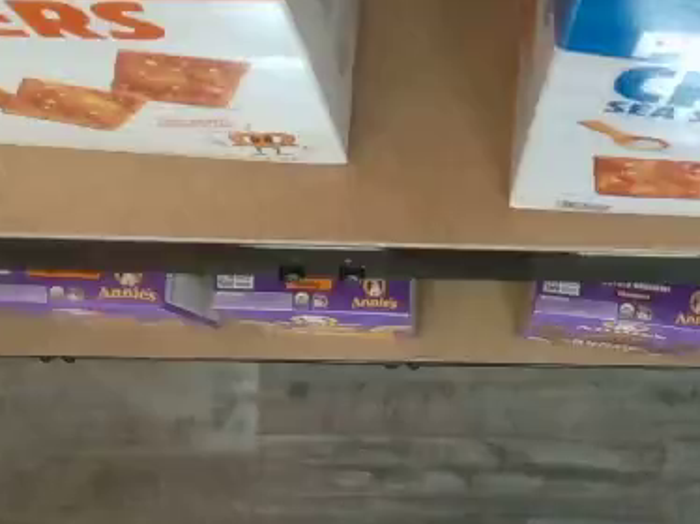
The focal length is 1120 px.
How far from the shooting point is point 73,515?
1.053 m

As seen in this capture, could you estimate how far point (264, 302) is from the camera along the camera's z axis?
78.7 centimetres

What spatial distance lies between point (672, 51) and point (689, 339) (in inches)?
25.69

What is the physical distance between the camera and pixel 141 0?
0.676ft

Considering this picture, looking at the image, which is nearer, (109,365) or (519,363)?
(519,363)

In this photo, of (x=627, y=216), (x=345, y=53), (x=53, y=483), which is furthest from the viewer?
(x=53, y=483)

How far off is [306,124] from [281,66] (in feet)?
0.153

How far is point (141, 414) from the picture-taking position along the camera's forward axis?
106.1 centimetres

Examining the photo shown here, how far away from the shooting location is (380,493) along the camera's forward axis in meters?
1.028

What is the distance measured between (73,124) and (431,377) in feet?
2.509

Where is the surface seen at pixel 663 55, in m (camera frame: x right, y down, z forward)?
(0.054, -0.036, 0.192)

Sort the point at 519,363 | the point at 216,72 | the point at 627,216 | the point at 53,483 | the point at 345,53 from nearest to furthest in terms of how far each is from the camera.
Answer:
1. the point at 216,72
2. the point at 345,53
3. the point at 627,216
4. the point at 519,363
5. the point at 53,483

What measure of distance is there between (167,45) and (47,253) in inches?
6.05

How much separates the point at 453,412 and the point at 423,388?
0.036m

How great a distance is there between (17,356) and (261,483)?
246 mm

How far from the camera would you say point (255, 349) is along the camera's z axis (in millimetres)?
998

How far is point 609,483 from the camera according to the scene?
100.9cm

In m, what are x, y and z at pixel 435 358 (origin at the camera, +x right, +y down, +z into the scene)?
(0.074, 0.084, 0.975)

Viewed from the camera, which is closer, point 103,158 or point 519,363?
point 103,158

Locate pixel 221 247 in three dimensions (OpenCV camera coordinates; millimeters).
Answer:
(-39, -4, 353)

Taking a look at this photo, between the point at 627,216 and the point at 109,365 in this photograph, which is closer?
the point at 627,216

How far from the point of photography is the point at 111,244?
0.347 m

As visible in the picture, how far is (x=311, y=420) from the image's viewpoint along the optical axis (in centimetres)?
104.4
